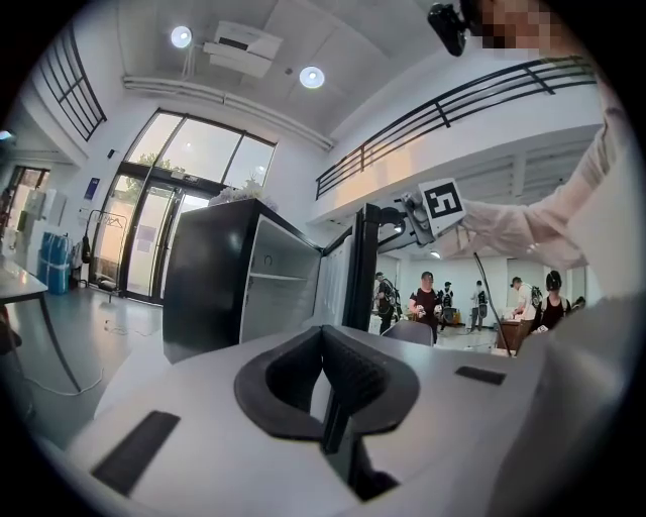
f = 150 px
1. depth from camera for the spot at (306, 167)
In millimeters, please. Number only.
3840
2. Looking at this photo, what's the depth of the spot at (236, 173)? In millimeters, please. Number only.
3114
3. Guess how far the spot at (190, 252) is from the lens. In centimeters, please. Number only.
31.0
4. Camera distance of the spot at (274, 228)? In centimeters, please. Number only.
34.4
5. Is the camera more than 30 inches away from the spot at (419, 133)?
yes
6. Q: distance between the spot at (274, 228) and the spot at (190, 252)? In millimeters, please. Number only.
226
